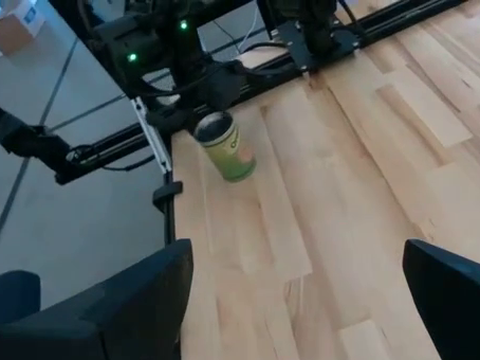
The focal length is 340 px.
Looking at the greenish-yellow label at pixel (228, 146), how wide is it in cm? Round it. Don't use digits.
Six centimetres
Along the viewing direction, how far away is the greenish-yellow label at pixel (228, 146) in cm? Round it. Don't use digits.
Fifty-three centimetres
